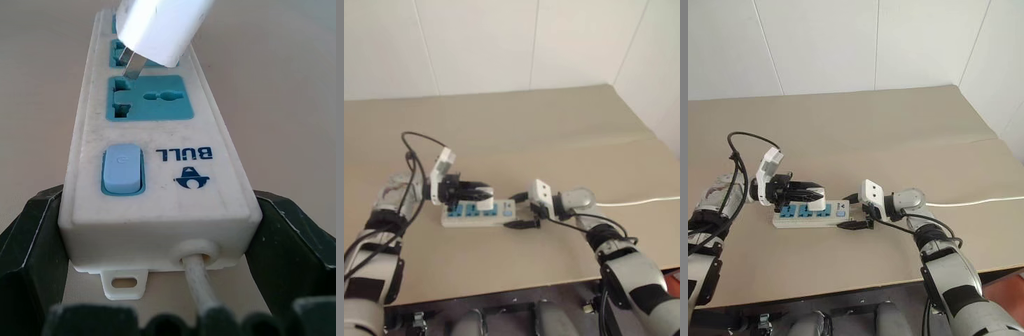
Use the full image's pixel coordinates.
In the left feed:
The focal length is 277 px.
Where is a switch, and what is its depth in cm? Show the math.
Pixel: (122, 169)
Endpoints: (104, 169), (141, 169)
Apparent size = 141 − 104 = 37 px
True size ≈ 1.1 cm
Depth = focal length × true size ÷ apparent size = 277 × 1.1 ÷ 37 = 8.2 cm
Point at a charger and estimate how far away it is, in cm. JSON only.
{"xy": [162, 24], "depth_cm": 8.7}
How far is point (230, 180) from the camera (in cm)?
8.1
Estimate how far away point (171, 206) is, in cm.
7.4
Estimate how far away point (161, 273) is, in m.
0.105
